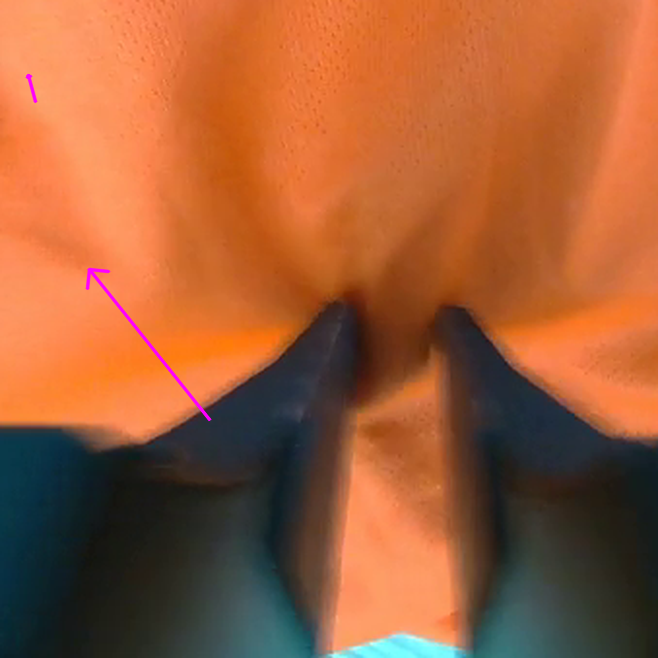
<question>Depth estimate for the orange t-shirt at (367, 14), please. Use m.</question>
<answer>0.114 m.</answer>
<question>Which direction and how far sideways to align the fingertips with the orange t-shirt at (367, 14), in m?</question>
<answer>Left: 0.003 m.</answer>
